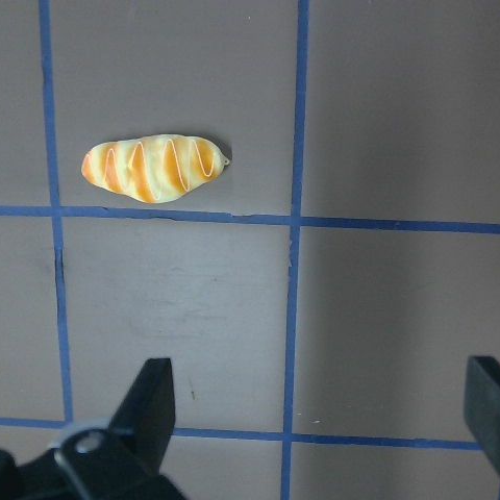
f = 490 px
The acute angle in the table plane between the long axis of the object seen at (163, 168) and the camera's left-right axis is 8°.
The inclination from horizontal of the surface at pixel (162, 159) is 12°.
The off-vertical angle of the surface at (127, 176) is 77°.
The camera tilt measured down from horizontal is 76°.
